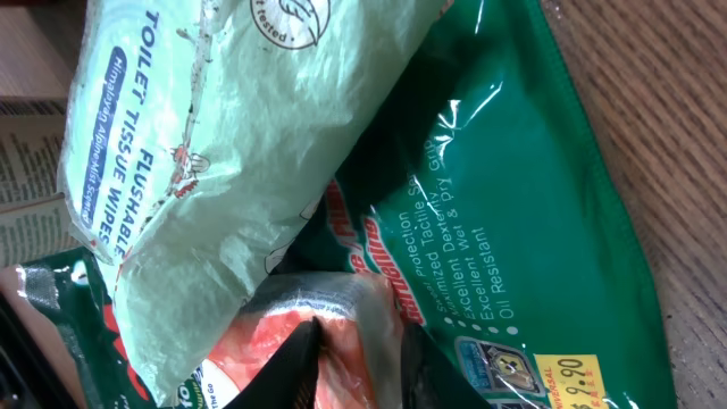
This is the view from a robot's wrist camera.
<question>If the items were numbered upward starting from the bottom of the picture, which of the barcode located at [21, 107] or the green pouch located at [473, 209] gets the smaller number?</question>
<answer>the green pouch</answer>
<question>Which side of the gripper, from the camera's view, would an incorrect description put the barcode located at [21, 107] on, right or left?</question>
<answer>right</answer>
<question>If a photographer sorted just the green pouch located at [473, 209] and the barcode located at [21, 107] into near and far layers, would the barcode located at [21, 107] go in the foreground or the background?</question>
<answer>the background</answer>
